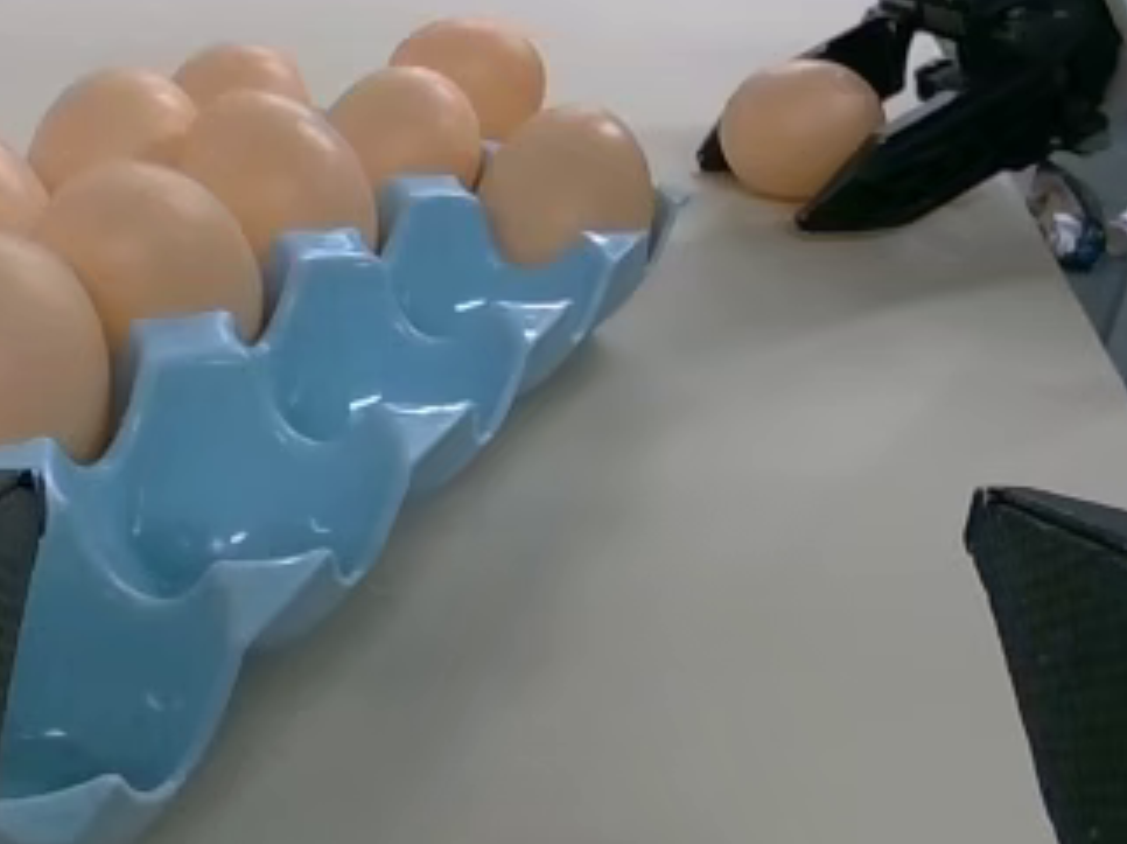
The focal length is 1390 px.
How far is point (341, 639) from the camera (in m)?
0.219
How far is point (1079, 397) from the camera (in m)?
0.305
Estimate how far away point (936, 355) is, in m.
0.319
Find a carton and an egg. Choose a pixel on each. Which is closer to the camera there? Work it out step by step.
Carton: pixel (208, 509), depth ≈ 21.3 cm
Egg: pixel (799, 127), depth ≈ 38.5 cm
Compare the depths: 21.3 < 38.5
Answer: carton
